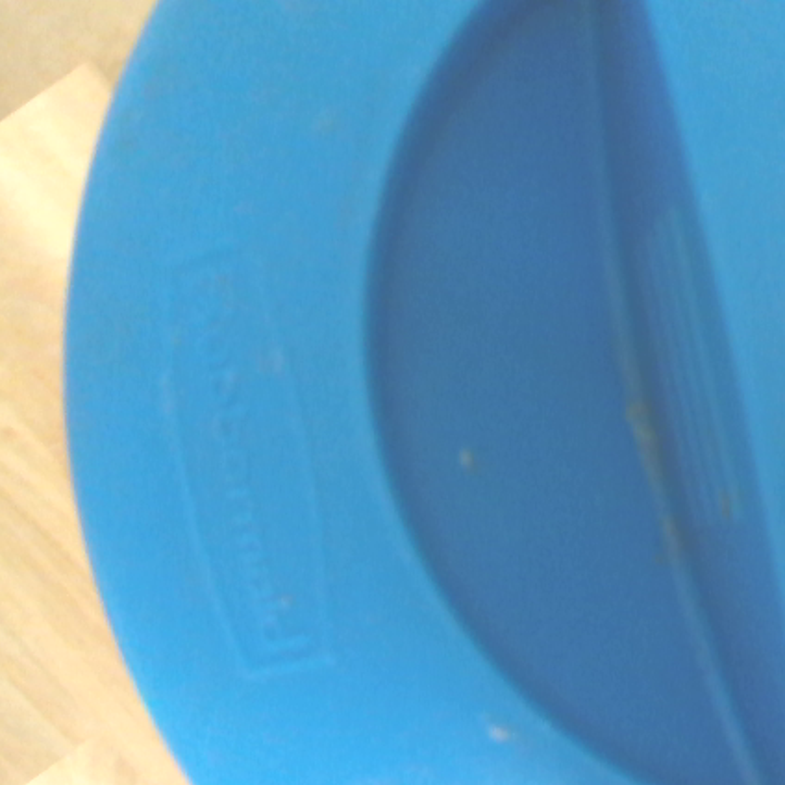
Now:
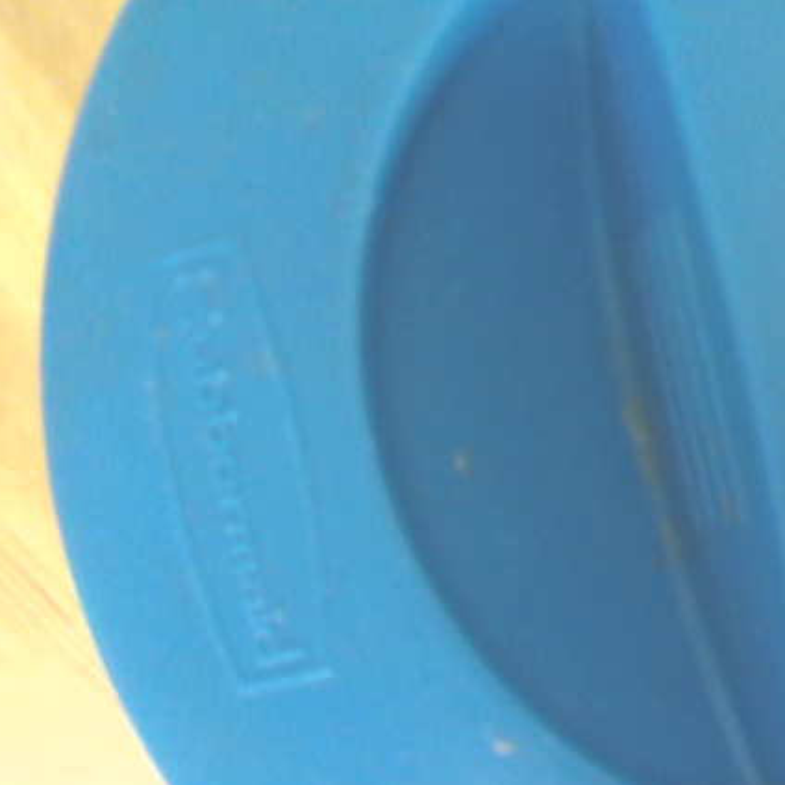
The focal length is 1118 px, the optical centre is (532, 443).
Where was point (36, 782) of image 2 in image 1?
out of view
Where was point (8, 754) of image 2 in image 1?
out of view
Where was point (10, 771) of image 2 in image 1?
out of view
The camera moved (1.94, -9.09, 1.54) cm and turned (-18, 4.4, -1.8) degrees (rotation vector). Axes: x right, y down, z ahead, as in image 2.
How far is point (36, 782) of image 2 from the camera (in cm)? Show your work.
Match in image 1: out of view, so can't triangulate
Depth by eye ≈ 46.5 cm
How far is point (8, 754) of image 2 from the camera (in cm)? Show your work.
Match in image 1: out of view, so can't triangulate
Depth by eye ≈ 45.9 cm
